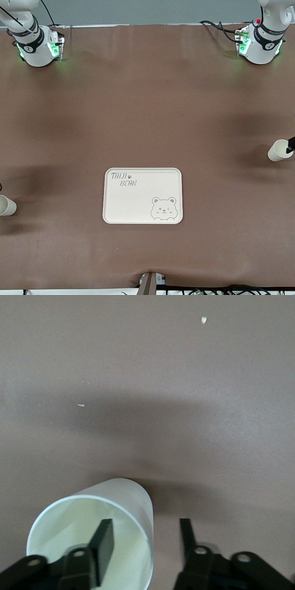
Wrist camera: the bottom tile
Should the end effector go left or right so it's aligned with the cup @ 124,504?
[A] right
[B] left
B
